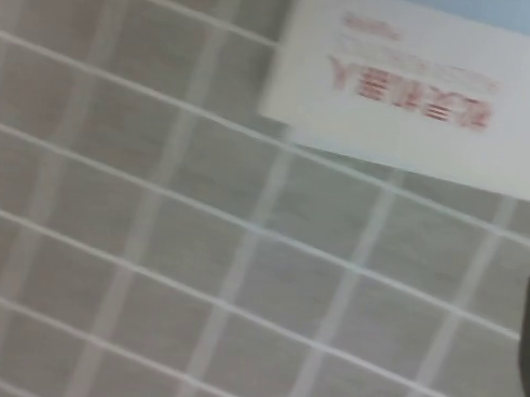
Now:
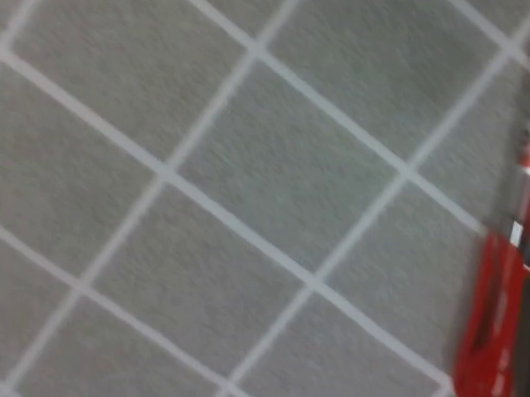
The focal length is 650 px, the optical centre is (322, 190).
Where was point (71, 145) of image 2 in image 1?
out of view
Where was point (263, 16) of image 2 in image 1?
out of view
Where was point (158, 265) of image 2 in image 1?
out of view
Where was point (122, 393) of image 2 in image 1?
[61, 19]
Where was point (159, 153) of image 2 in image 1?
out of view
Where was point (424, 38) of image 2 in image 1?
out of view
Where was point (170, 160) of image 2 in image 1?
out of view
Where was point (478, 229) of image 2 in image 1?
out of view
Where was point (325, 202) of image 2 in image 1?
out of view
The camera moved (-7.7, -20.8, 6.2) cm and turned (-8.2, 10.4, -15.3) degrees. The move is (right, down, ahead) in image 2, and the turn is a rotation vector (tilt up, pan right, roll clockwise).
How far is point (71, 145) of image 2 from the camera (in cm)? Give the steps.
In image 1: out of view, so can't triangulate
Estimated depth ≈ 17.4 cm
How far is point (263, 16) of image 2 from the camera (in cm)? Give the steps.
In image 1: out of view, so can't triangulate
Estimated depth ≈ 16.5 cm
